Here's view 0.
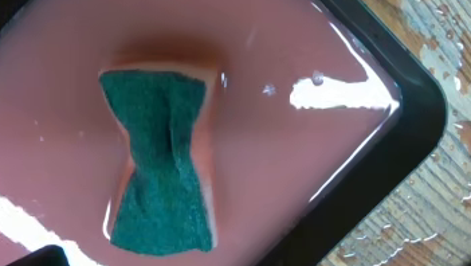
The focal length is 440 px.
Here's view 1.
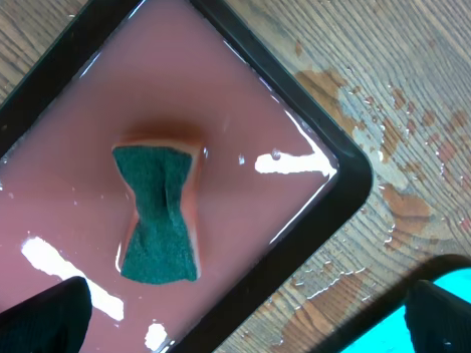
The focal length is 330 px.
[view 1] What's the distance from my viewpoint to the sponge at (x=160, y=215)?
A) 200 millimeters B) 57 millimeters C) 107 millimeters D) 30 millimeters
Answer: A
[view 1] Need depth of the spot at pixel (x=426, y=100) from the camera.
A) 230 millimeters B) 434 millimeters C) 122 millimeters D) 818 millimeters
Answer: A
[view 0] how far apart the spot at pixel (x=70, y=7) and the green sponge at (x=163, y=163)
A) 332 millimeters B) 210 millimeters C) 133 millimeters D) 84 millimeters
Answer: D
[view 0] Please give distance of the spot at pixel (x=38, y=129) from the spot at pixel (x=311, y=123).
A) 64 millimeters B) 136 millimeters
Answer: B
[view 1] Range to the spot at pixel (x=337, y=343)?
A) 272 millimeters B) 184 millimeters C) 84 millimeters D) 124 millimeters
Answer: A
